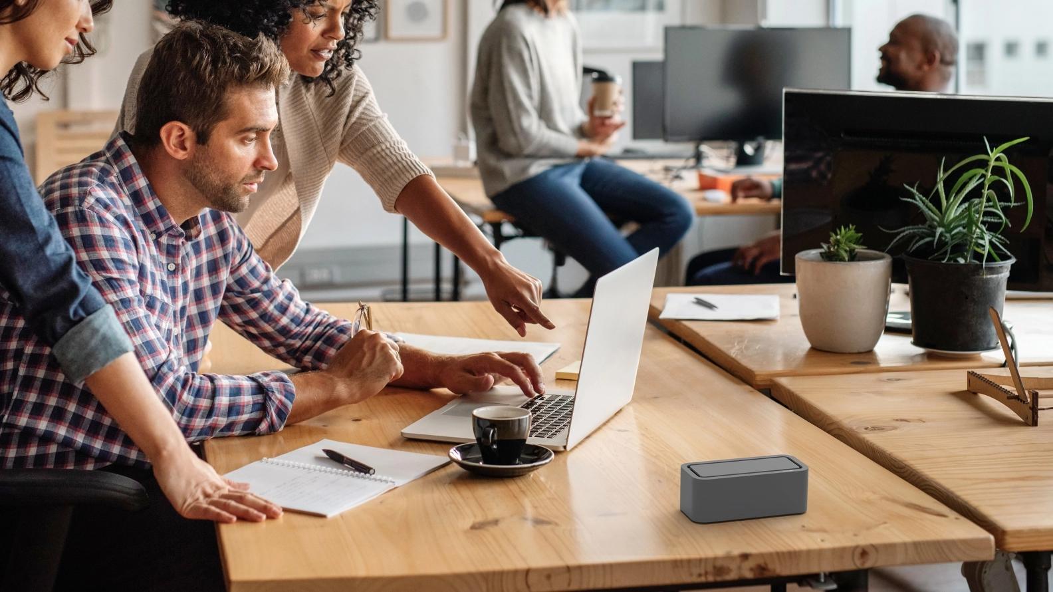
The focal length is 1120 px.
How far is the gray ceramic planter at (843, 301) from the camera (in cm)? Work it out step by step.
Edge pixels: (860, 249), (860, 353)
Actual size ≈ 16.6 cm
Apparent size = 353 − 249 = 104 px
Distance = focal length × actual size / apparent size = 1120 × 16.6 / 104 = 178.8 cm
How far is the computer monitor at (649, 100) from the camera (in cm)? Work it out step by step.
Edge pixels: (648, 60), (647, 140)
Actual size ≈ 34.2 cm
Apparent size = √((648 − 647)² + (140 − 60)²) = 80 px
Distance = focal length × actual size / apparent size = 1120 × 34.2 / 80 = 478.8 cm
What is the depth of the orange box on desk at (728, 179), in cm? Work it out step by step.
Edge pixels: (696, 174), (780, 178)
Actual size ≈ 31.3 cm
Apparent size = √((780 − 696)² + (178 − 174)²) = 84 px
Distance = focal length × actual size / apparent size = 1120 × 31.3 / 84 = 417.3 cm
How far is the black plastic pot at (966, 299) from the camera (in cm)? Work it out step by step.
Edge pixels: (904, 261), (1014, 261)
Actual size ≈ 17.3 cm
Apparent size = 1014 − 904 = 110 px
Distance = focal length × actual size / apparent size = 1120 × 17.3 / 110 = 176.1 cm
